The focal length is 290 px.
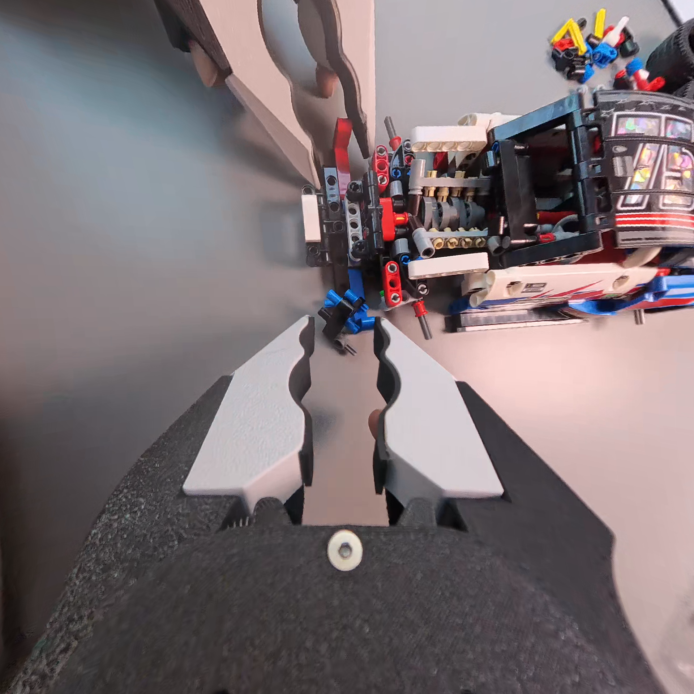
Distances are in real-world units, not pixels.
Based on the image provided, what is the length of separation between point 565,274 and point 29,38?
1.023ft

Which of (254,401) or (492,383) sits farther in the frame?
(492,383)

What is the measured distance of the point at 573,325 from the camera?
200 mm

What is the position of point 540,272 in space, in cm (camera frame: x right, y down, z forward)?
(9.6, -3.7, 14.4)

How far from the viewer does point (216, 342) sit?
0.540ft

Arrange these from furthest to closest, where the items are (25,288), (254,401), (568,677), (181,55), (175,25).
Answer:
(181,55)
(25,288)
(175,25)
(254,401)
(568,677)

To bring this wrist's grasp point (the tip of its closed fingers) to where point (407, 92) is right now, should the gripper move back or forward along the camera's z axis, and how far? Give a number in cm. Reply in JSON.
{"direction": "forward", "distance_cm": 4.0}

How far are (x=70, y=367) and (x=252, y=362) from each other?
12.3 cm

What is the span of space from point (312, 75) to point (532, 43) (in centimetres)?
16.6

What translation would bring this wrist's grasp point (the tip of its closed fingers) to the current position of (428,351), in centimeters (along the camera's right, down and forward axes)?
(5.1, 1.7, 3.1)

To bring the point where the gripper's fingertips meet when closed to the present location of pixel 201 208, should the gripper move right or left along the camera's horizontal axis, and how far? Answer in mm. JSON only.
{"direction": "left", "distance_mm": 84}

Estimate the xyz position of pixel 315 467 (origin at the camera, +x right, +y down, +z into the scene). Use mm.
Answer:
(-18, 70, 168)

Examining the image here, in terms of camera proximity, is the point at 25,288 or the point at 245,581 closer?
the point at 245,581

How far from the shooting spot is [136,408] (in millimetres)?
156

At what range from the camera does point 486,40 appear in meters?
0.20

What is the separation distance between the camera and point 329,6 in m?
0.13

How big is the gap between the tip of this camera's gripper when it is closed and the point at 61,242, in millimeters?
158

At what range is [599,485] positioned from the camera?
0.20m

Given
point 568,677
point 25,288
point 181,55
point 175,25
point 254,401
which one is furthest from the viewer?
point 181,55

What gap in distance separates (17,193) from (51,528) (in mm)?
174

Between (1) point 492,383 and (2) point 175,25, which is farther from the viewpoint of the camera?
(1) point 492,383

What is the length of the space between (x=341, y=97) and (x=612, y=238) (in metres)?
0.17

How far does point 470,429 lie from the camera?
77 millimetres

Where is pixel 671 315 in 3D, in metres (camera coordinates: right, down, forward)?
(0.237, -0.023, 0.213)

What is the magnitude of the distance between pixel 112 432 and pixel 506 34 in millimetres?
361

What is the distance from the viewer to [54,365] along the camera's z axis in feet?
0.50

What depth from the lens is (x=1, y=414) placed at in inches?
5.75
